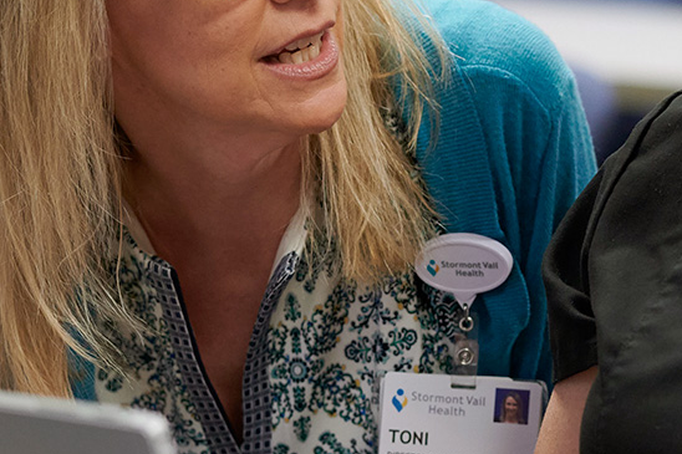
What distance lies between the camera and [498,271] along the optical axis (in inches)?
126

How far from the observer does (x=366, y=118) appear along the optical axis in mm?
3239

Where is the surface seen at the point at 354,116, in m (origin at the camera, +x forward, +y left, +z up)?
(3.23, -0.01, 0.10)

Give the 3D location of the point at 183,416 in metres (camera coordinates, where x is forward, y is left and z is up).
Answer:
(3.19, 0.15, -0.18)

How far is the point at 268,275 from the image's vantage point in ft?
10.7

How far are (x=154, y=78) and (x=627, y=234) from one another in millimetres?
577

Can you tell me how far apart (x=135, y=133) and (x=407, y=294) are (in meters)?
0.32

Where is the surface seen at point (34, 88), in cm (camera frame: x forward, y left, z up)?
(312, 28, 13)

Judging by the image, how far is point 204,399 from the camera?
3.18 meters

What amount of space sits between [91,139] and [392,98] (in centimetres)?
34

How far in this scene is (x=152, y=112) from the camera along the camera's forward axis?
324cm

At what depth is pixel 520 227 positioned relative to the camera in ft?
10.8

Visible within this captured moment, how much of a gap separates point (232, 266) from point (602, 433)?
0.82 metres

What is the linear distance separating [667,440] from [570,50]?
3.63m

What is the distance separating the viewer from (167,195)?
131 inches

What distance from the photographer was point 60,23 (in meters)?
3.05

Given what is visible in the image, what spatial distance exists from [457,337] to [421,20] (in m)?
0.32

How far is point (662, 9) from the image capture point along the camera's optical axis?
727cm
